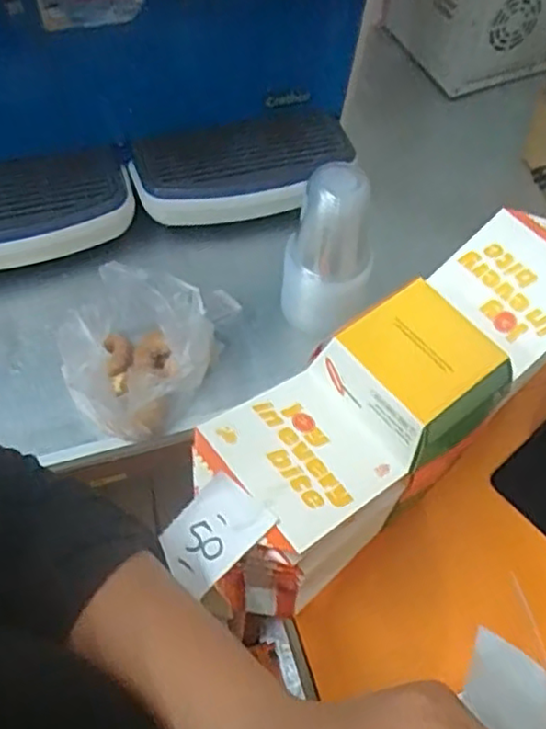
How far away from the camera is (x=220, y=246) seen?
79.4cm

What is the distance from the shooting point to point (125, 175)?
746mm

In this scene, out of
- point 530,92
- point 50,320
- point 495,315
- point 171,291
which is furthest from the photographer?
point 530,92

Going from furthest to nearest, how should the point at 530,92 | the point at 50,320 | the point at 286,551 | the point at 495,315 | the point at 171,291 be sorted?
1. the point at 530,92
2. the point at 50,320
3. the point at 171,291
4. the point at 495,315
5. the point at 286,551

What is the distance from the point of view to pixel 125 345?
2.255ft

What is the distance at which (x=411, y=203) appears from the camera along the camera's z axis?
3.168ft

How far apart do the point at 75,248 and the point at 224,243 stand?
0.173 meters

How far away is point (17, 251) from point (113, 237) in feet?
0.345

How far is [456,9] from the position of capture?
0.893m

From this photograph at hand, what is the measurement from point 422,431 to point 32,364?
1.500 ft

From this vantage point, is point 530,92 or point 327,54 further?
point 530,92

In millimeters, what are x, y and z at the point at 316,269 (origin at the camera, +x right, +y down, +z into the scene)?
(45, -96, 675)

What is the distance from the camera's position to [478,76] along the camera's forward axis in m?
0.951

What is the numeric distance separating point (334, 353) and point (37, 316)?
15.26 inches

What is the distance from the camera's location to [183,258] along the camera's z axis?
31.53 inches

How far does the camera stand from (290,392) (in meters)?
0.481

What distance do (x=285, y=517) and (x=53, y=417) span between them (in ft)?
1.099

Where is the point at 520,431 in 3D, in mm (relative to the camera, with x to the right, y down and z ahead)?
(248, 68, 653)

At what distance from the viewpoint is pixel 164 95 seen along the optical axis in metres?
0.859

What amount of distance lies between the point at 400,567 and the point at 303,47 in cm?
58.1

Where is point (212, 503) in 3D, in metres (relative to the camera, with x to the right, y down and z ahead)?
(-0.038, 0.088, 0.408)

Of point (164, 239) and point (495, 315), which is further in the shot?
point (164, 239)

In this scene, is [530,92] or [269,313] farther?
[530,92]
